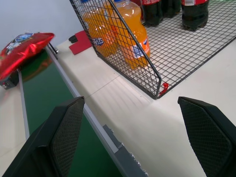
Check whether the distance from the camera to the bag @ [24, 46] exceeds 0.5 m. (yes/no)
No.
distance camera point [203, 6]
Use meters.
About 0.33 m.
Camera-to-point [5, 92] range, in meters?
About 0.48 m.
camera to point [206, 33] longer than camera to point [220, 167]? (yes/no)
Yes.
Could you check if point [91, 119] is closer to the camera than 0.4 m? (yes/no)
Yes.
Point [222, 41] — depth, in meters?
About 0.31 m.
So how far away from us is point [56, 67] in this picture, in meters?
About 0.32 m.
